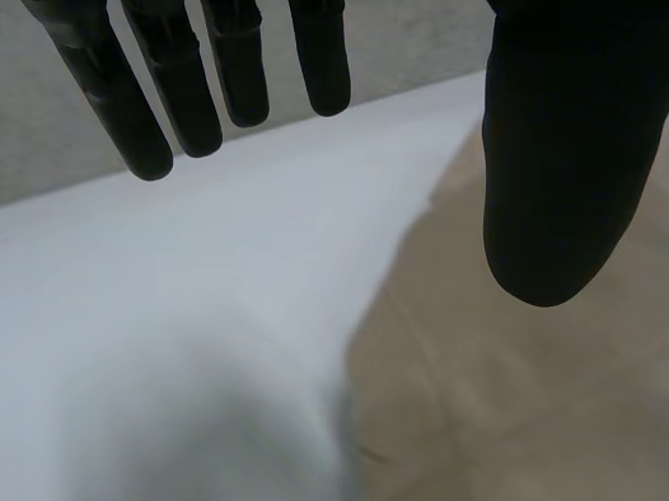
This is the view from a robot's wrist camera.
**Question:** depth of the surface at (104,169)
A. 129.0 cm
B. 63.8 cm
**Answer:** B. 63.8 cm

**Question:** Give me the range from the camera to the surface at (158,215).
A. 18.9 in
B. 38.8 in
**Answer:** A. 18.9 in

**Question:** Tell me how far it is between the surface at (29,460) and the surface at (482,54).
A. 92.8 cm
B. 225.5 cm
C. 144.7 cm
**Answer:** A. 92.8 cm

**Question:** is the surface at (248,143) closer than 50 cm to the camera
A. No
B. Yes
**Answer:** A. No

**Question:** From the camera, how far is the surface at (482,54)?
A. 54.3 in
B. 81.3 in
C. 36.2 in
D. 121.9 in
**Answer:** C. 36.2 in

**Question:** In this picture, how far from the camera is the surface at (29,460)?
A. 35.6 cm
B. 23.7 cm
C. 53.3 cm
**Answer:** B. 23.7 cm

